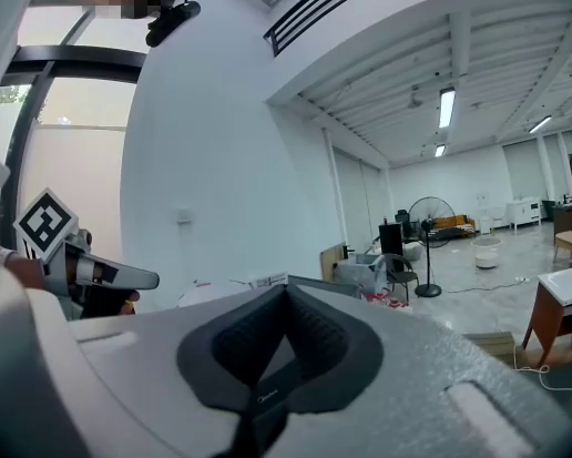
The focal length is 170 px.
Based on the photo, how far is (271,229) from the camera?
4.670ft

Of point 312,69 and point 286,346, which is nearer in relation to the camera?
point 286,346

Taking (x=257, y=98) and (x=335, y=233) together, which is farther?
(x=335, y=233)

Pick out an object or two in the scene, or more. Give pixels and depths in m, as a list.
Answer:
- standing fan [429,215]: 2.128 m

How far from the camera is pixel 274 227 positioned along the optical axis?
4.761 ft

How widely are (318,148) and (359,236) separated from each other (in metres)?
1.94

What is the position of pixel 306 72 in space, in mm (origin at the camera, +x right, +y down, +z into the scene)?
(184, -1333, 1066)

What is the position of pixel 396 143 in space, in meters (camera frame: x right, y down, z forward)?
(2.732, -2.007, 3.328)

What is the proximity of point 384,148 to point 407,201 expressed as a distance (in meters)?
1.92

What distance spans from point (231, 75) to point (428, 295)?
359.7cm

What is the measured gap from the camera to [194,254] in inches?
39.04

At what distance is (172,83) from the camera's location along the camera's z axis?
806 mm

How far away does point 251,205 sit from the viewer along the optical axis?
1296 mm

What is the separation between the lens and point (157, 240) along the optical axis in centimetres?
84.4

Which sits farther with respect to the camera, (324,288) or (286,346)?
(324,288)

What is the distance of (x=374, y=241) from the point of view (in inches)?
145.69

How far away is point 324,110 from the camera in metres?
2.01

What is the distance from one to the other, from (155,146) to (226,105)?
0.70 metres
